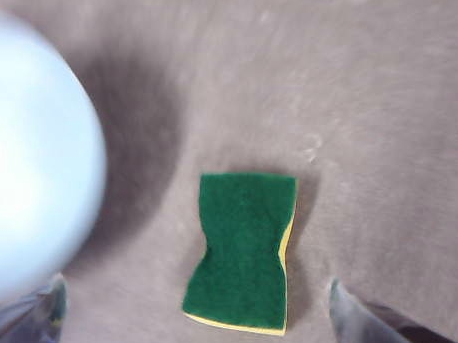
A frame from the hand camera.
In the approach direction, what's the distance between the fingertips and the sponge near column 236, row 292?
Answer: 12.8cm
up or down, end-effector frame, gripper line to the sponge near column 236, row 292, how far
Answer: down by 8.2cm
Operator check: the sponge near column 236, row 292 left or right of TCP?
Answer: right
